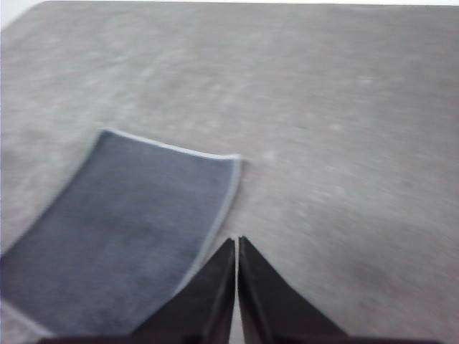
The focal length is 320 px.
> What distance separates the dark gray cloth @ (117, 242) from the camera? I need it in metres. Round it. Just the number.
0.36
